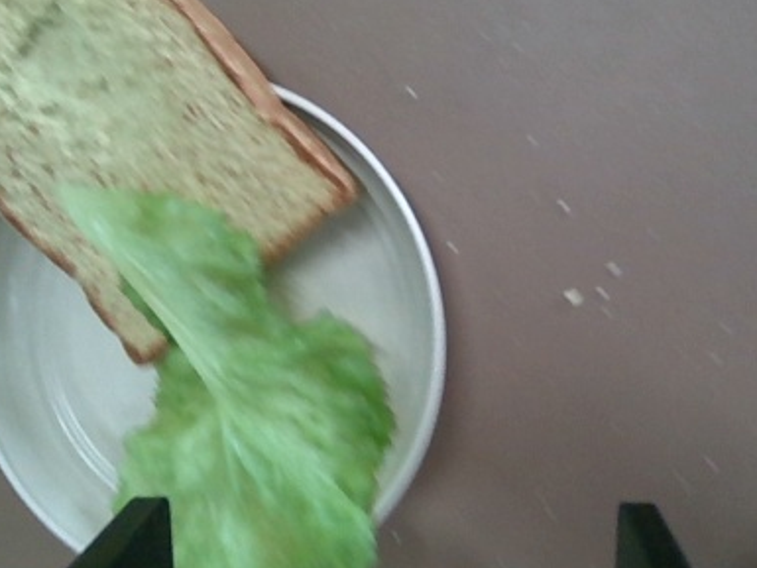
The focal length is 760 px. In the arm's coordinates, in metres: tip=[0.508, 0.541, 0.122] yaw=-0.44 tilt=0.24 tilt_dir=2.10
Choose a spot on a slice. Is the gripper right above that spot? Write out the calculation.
Slice: at (113, 105)
Spot straight below the gripper: (488, 406)
Gap right in the image ≈ -0.126 m
Gap up in the image ≈ 0.113 m
Image right, in the arm's axes = (cos(yaw), sin(yaw)) = (cos(-0.44), sin(-0.44)) = (0.905, -0.426)
Image up, in the arm's axes = (-sin(yaw), cos(yaw)) = (0.426, 0.905)
Move = gap right * image right + gap up * image up = -0.126 * (0.905, -0.426) + 0.113 * (0.426, 0.905) = (-0.066, 0.156) m
Target = tip + move = (0.508, 0.541) + (-0.066, 0.156) = (0.442, 0.697) m
Length of the move = sqrt((-0.066)^2 + 0.156^2) = 0.169 m
Lined up (within 0.02 m)? 0.169 >= 0.02, so no
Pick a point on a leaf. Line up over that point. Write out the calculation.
Leaf: at (252, 427)
Spot straight below the gripper: (488, 406)
Gap right in the image ≈ -0.065 m
Gap up in the image ≈ 0.005 m (as if seen from straight overhead; perspective puts the point's pixel below the landing spot)
Image right, in the arm's axes = (cos(yaw), sin(yaw)) = (cos(-0.44), sin(-0.44)) = (0.905, -0.426)
Image up, in the arm's axes = (-sin(yaw), cos(yaw)) = (0.426, 0.905)
Move = gap right * image right + gap up * image up = -0.065 * (0.905, -0.426) + 0.005 * (0.426, 0.905) = (-0.057, 0.032) m
Target = tip + move = (0.508, 0.541) + (-0.057, 0.032) = (0.451, 0.573) m
Length of the move = sqrt((-0.057)^2 + 0.032^2) = 0.065 m
Lined up before moving (within 0.02 m)? 0.065 >= 0.02, so no
